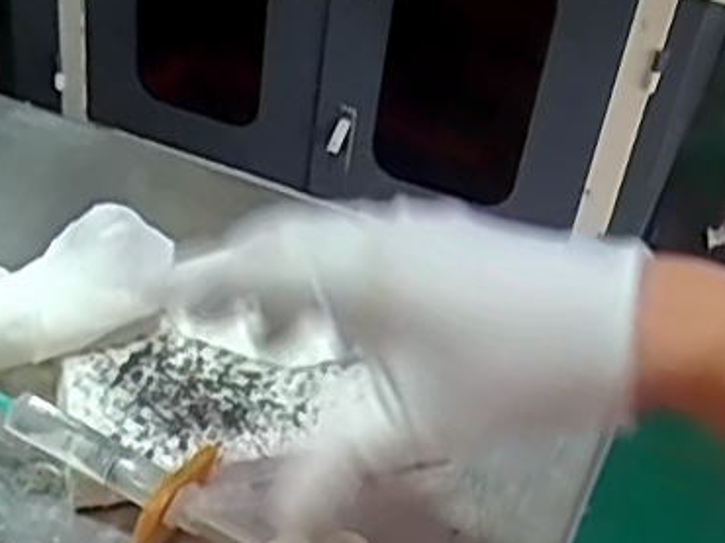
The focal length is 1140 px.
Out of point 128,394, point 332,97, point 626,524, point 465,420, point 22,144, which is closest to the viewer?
point 465,420

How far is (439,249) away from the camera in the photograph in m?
0.341

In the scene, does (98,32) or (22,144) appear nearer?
(22,144)

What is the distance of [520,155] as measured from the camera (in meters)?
1.785

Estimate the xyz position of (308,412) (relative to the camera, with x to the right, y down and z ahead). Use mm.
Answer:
(-23, 59, 478)

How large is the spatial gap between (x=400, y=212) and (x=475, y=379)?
0.059 m

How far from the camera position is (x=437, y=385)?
32.8 centimetres

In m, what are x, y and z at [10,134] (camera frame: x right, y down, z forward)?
(-0.200, -0.078, 0.648)

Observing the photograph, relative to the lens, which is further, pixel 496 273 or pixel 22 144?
pixel 22 144

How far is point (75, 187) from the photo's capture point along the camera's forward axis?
23.63 inches

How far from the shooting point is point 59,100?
1.969 m

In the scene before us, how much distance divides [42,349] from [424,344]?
0.214 metres

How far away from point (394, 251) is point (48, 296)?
0.205 m

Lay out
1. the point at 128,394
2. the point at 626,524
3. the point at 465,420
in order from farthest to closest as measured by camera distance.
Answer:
the point at 626,524 > the point at 128,394 > the point at 465,420

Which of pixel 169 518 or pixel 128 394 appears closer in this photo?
pixel 169 518

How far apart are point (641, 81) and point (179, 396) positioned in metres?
1.314

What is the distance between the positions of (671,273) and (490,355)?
0.063 metres

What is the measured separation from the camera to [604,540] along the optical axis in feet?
3.536

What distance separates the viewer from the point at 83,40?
189.4 centimetres

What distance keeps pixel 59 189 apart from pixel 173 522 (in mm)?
249

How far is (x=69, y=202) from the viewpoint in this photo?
595mm

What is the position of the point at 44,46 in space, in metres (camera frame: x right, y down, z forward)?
(-0.542, -0.384, 1.947)

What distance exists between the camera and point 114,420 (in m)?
0.458
